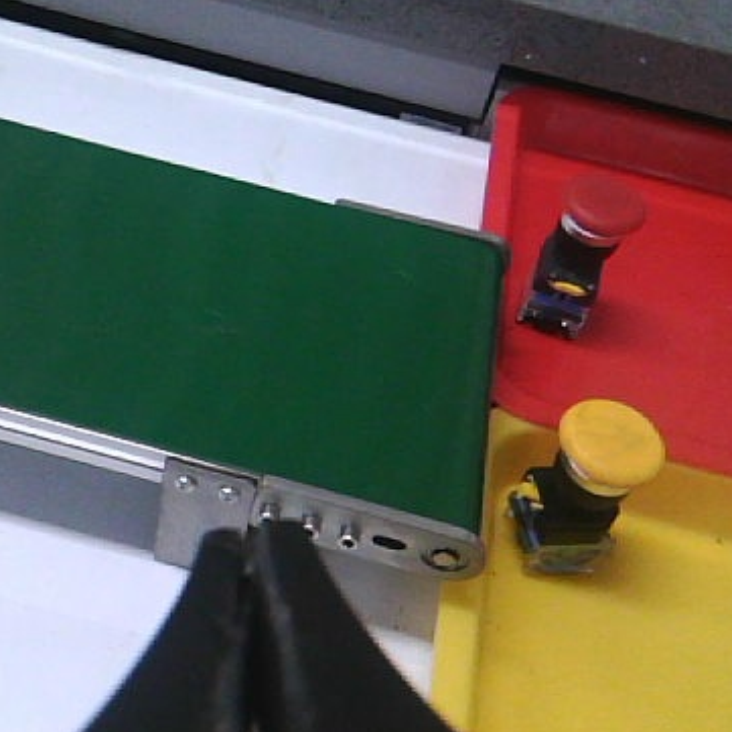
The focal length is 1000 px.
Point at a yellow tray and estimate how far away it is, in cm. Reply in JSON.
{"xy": [706, 688], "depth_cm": 38.3}
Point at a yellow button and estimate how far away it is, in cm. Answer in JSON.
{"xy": [611, 445], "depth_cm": 36.1}
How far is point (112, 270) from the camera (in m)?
0.402
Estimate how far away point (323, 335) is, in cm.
39.3
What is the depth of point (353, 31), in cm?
58.4
